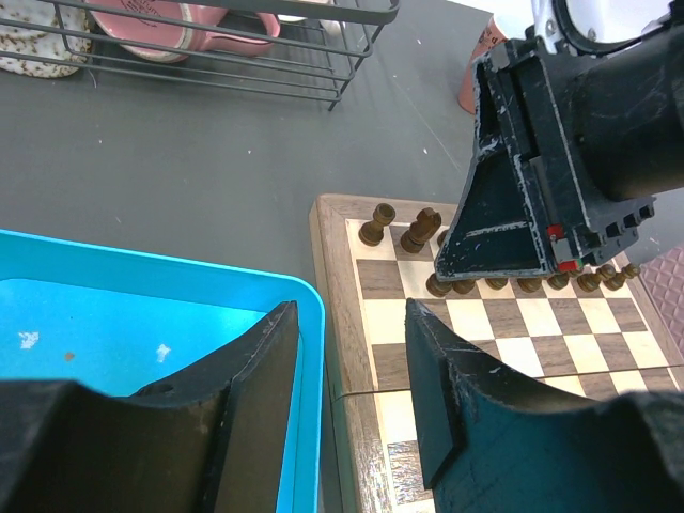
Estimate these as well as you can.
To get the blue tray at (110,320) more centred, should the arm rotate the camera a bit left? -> yes
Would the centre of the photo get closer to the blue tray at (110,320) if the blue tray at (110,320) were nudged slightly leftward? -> no
